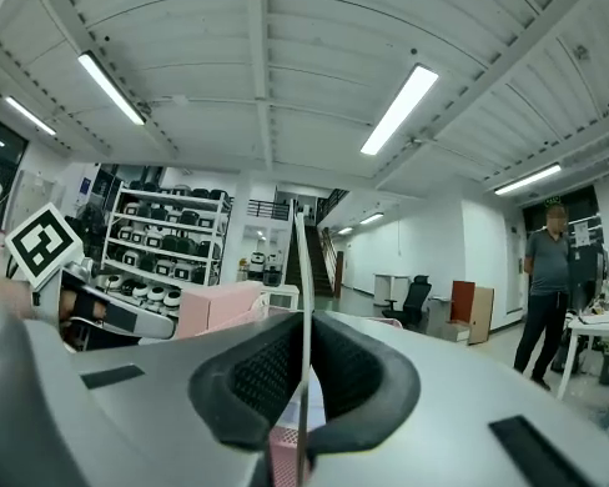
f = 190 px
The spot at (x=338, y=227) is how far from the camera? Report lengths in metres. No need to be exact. 6.02 m
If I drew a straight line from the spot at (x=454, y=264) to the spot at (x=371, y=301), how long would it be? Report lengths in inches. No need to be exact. 84 in
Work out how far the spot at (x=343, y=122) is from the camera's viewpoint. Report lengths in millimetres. 2018 mm
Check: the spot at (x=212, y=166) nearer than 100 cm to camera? no
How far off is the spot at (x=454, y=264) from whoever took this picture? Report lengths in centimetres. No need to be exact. 264 cm
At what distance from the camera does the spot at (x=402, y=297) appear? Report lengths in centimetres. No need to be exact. 355 cm
